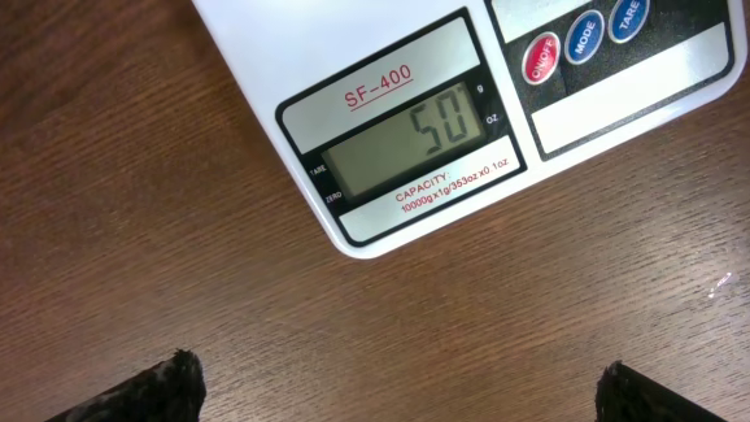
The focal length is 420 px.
The scale @ [431, 101] closer than 4 cm to the fingertips? True or false?
False
